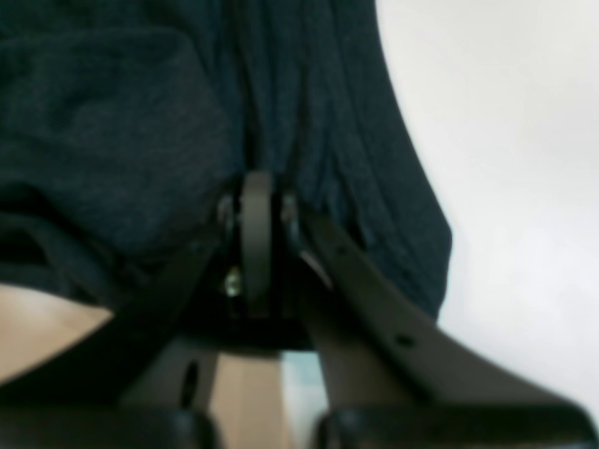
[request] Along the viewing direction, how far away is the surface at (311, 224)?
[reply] Somewhere near 3.7 inches.
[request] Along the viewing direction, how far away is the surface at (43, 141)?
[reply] Somewhere near 4.7 inches.
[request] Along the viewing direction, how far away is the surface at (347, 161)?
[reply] Somewhere near 5.1 inches.
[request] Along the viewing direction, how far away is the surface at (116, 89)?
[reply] Somewhere near 5.0 inches.
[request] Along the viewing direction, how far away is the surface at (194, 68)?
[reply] Somewhere near 5.2 inches.
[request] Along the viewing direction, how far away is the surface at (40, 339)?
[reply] Somewhere near 4.3 inches.
